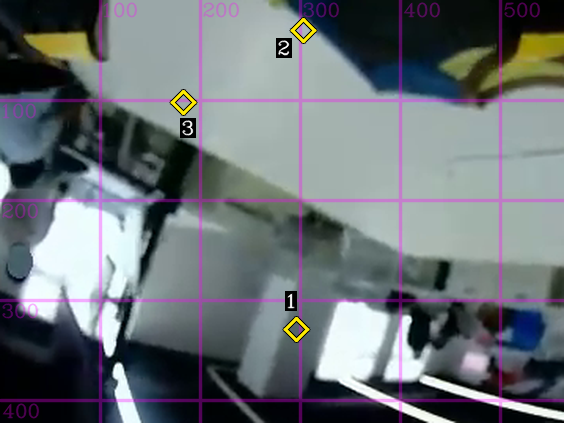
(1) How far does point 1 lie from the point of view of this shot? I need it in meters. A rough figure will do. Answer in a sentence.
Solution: That's 4.3 m.
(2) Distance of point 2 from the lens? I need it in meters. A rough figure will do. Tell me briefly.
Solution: 0.3 m from the camera.
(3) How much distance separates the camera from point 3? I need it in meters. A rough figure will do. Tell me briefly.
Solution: 0.5 m from the camera.
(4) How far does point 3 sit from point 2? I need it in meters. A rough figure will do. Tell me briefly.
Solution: Best guess: 0.3 m.
